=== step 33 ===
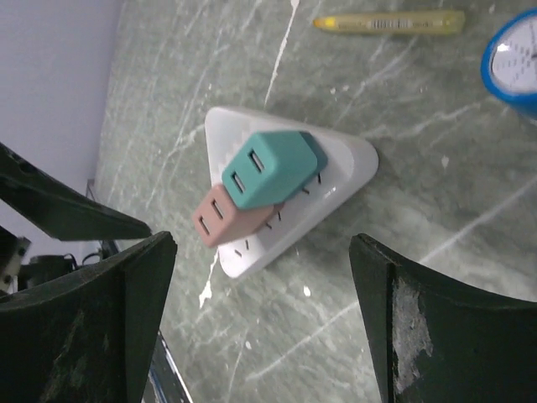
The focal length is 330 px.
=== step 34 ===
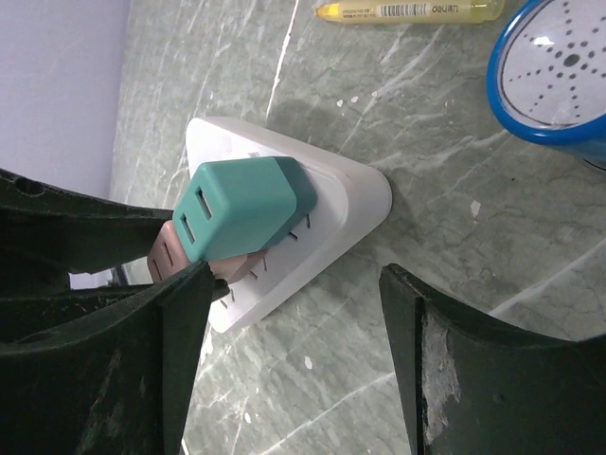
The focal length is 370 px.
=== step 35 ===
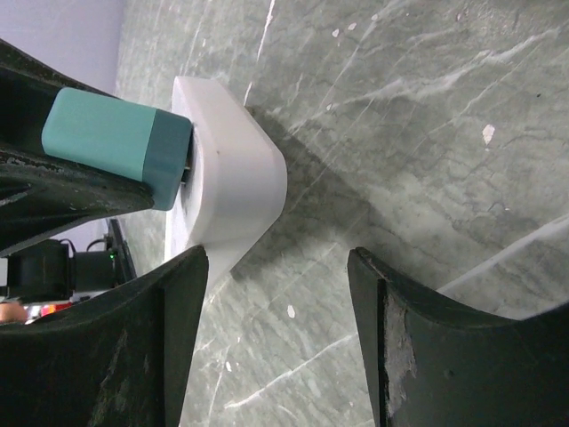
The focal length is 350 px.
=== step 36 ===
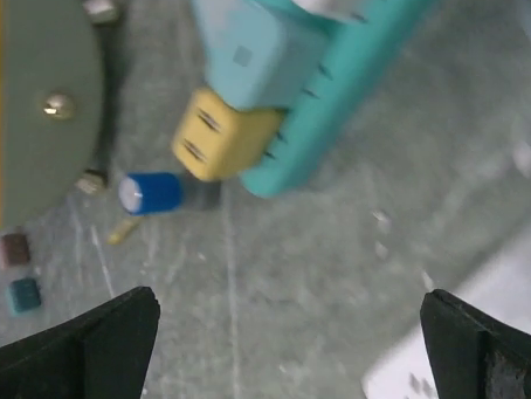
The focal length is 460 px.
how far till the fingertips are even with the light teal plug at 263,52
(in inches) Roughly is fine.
4 inches
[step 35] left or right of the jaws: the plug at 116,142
left
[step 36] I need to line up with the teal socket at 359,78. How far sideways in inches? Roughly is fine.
right by 1 inch
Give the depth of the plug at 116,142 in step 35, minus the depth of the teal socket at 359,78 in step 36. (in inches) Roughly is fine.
-4 inches
